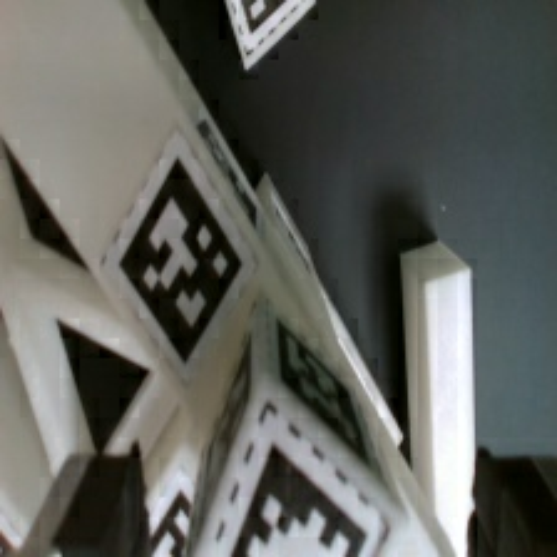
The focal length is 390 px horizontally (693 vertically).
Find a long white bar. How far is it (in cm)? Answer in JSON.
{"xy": [438, 374], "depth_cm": 17.9}
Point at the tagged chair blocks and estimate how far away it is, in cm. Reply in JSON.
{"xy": [187, 249], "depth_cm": 9.2}
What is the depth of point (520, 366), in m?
0.22
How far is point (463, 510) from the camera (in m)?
0.19
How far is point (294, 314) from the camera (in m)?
0.10
